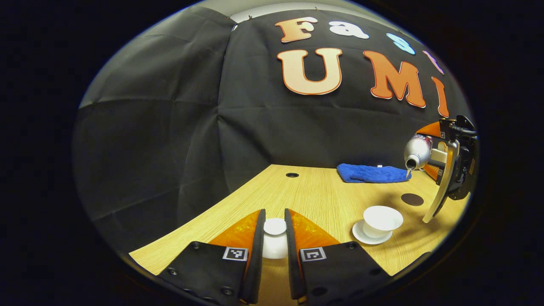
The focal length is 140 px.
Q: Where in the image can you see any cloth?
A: (373, 173)
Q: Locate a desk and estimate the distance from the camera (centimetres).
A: (306, 191), 40.8cm
